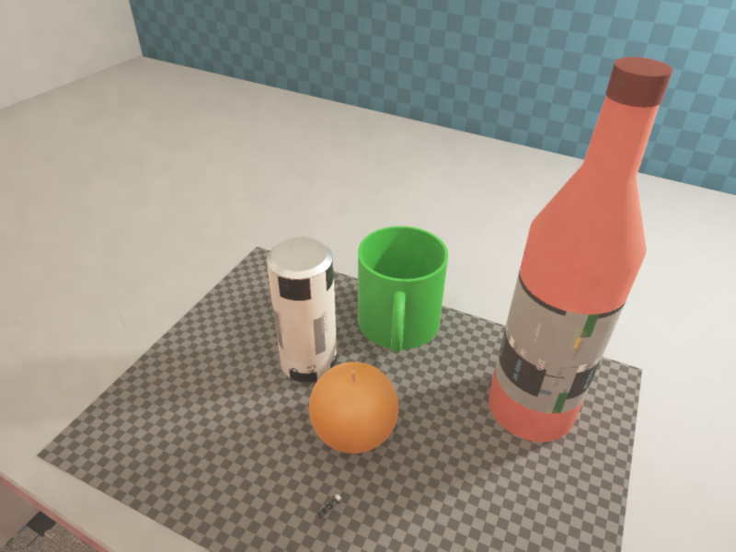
The can at pixel (304,307) and the bottle at pixel (579,266) are 8.3 inches apart.
Of the bottle at pixel (579,266) and the bolt at pixel (328,506), the more remote from the camera is the bolt.
From the lens, the can at pixel (304,307) is about 17.4 inches away.
The distance between the lens and the mug at pixel (385,292) is 19.6 inches.
